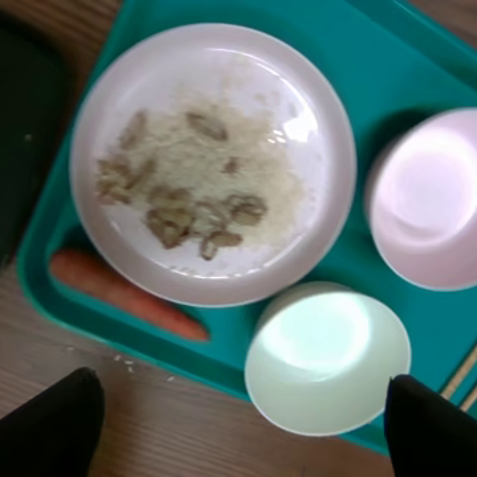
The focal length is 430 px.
The white bowl at column 330, row 349 is positioned to the gripper's right.
Centering the tool tip on the teal tray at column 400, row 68 calls for a sideways translation of 4.2 inches right.
From the hand's current position, the plate at column 210, row 61 is to the left.
